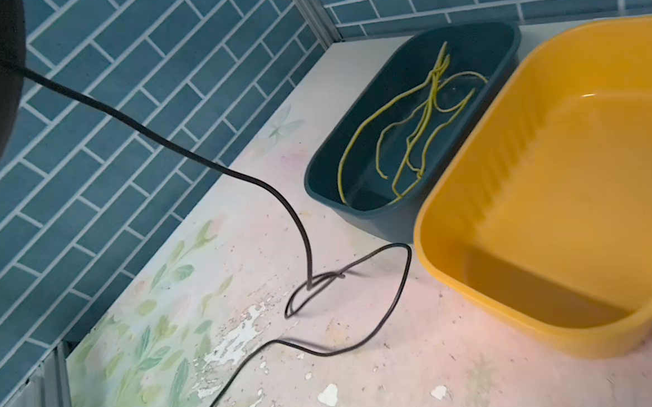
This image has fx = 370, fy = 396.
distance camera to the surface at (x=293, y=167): 58.8 centimeters
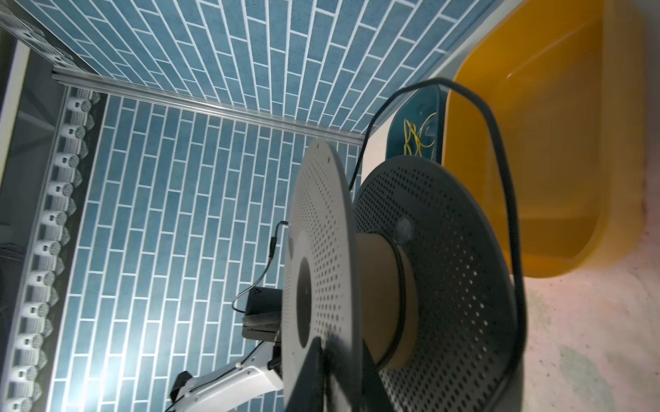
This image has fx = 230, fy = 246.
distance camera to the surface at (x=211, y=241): 75.7 centimeters
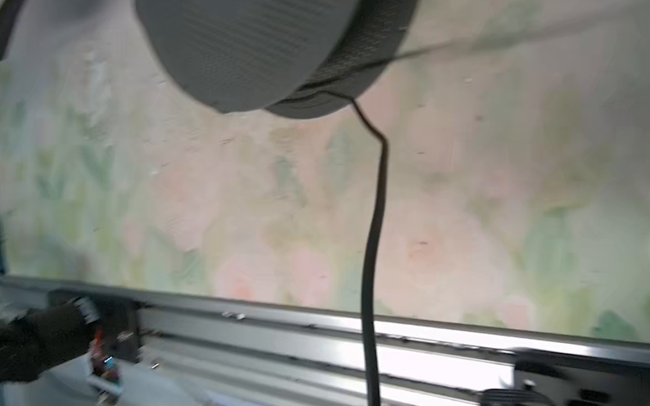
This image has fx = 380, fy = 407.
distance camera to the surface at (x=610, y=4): 18.2 centimeters
